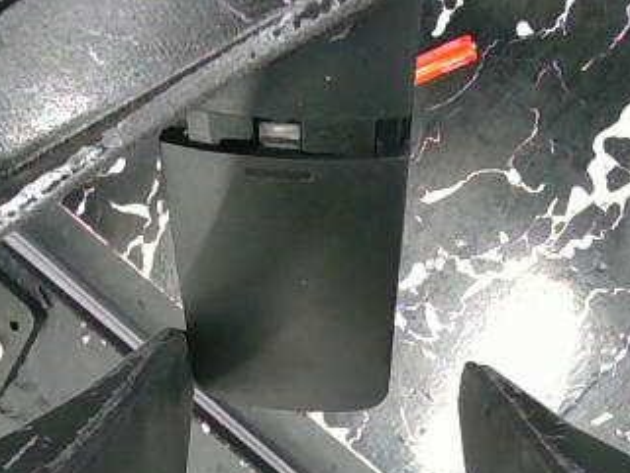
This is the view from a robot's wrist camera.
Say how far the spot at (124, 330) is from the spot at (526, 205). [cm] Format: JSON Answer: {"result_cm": 21.5}
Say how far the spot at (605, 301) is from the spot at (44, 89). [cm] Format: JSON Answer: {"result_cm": 26.3}
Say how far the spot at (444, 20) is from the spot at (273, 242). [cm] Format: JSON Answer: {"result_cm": 22.2}
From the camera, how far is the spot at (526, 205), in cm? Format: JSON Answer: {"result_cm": 31.6}
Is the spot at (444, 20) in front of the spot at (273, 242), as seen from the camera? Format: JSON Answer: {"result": false}
